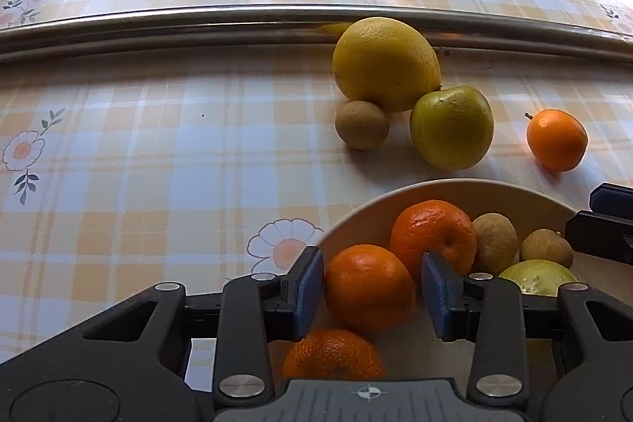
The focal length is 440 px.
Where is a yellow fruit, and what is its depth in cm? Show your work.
Pixel: (386, 64)
Opposite edges: (334, 48), (441, 80)
Apparent size = √((441 - 334)² + (80 - 48)²) = 112 px
Actual size ≈ 6.3 cm
Depth = focal length · actual size / apparent size = 440 · 6.3 / 112 = 24.8 cm
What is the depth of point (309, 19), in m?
0.279
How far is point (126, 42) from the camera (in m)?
0.254
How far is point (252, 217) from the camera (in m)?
0.210
